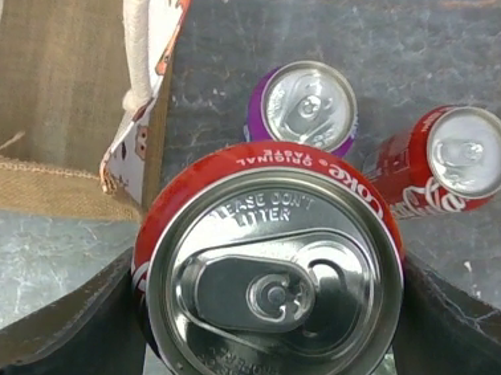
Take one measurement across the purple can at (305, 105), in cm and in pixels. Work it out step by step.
True span ≈ 6.0 cm
Endpoints: (252, 96), (357, 114)
Span in pixels = sqrt((357 - 252)^2 + (114 - 96)^2) = 107 px
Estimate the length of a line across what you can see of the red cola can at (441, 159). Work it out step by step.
True span ≈ 6.0 cm
Endpoints: (417, 123), (473, 208)
Span in pixels = sqrt((473 - 417)^2 + (208 - 123)^2) = 102 px
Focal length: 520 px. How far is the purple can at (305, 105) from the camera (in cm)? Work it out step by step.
Distance = focal length * true span / span in pixels = 520 * 6.0 / 107 = 29.2 cm
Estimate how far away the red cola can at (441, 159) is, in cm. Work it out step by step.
Distance = focal length * true span / span in pixels = 520 * 6.0 / 102 = 30.6 cm
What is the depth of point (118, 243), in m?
0.374
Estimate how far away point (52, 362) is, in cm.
7.5
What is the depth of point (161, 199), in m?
0.121
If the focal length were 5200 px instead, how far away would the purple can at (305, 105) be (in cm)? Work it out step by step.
Distance = focal length * true span / span in pixels = 5200 * 6.0 / 107 = 291.6 cm
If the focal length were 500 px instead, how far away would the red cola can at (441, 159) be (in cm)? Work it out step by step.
Distance = focal length * true span / span in pixels = 500 * 6.0 / 102 = 29.4 cm
